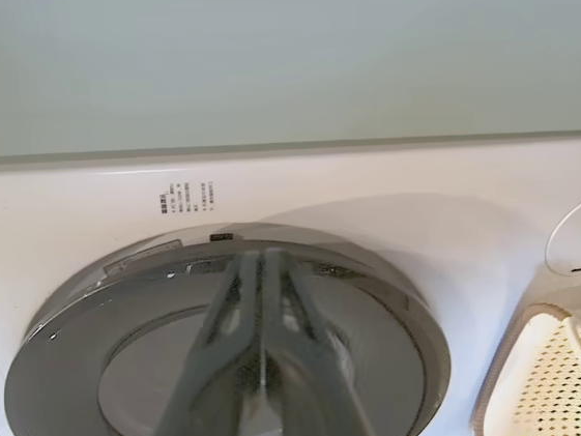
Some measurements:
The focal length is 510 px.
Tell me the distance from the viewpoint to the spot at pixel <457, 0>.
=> 0.366 m
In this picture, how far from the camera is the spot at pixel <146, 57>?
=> 0.349 m
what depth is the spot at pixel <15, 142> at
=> 0.366 m
